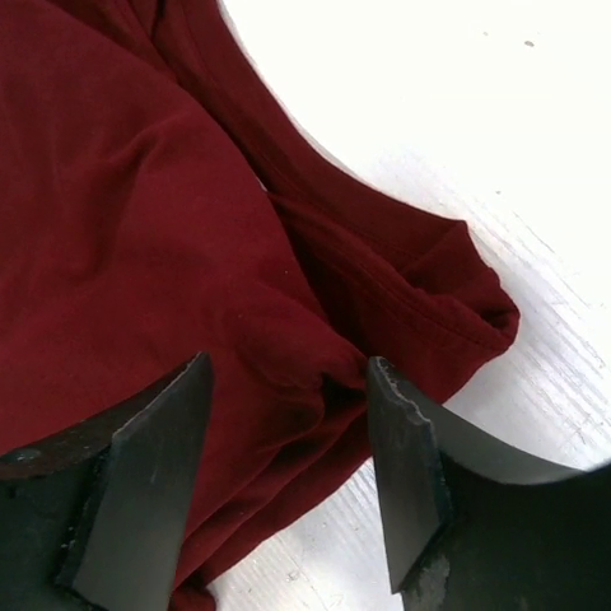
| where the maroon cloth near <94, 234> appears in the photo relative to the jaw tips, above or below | above |
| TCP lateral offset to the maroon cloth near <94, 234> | left 78 millimetres |
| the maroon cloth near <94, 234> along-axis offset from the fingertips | 64 millimetres |
